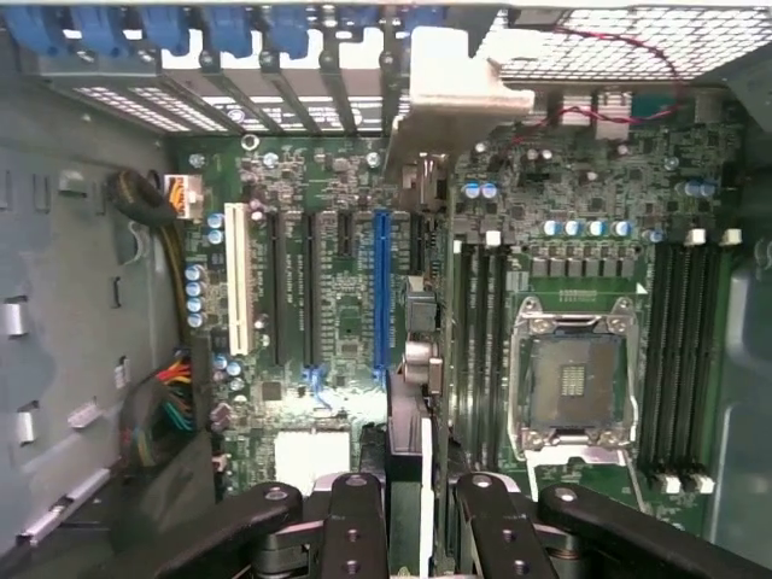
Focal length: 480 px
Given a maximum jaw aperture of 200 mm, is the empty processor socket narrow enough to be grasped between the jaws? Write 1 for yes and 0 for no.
1
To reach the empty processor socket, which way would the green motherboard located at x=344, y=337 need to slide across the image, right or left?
right
